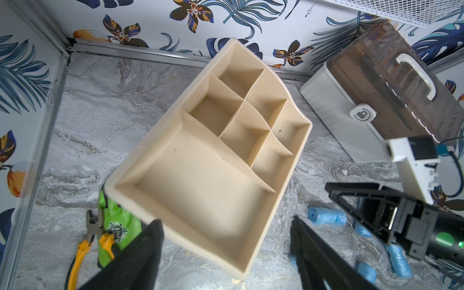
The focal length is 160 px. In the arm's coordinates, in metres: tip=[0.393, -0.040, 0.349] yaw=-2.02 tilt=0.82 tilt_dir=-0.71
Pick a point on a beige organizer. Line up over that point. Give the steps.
Beige organizer: pixel (205, 175)
Where the gripper would land: (205, 211)
Error right in the picture ~ -0.002 m
Error up in the picture ~ 0.038 m
Picture right, in the arm's axes = (cos(yaw), sin(yaw)) = (cos(-2.02), sin(-2.02)) = (-0.434, -0.901)
Picture up, in the arm's axes = (-sin(yaw), cos(yaw)) = (0.901, -0.434)
Move = error right * picture right + error up * picture up = -0.002 * (-0.434, -0.901) + 0.038 * (0.901, -0.434) = (0.035, -0.015) m
New position = tip + move = (0.393, -0.040) + (0.035, -0.015) = (0.428, -0.055) m
Distance to move = sqrt(0.035**2 + (-0.015)**2) = 0.038 m
Already lined up (within 0.02 m)? 0.038 >= 0.02, so no
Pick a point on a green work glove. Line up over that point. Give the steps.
Green work glove: pixel (121, 222)
Where the gripper would land: (205, 211)
Error right in the picture ~ -0.149 m
Error up in the picture ~ -0.036 m
Picture right, in the arm's axes = (cos(yaw), sin(yaw)) = (cos(-2.02), sin(-2.02)) = (-0.434, -0.901)
Picture up, in the arm's axes = (-sin(yaw), cos(yaw)) = (0.901, -0.434)
Move = error right * picture right + error up * picture up = -0.149 * (-0.434, -0.901) + (-0.036) * (0.901, -0.434) = (0.032, 0.150) m
New position = tip + move = (0.393, -0.040) + (0.032, 0.150) = (0.425, 0.110) m
Distance to move = sqrt(0.032**2 + 0.150**2) = 0.153 m
Already lined up (within 0.02 m)? 0.153 >= 0.02, so no
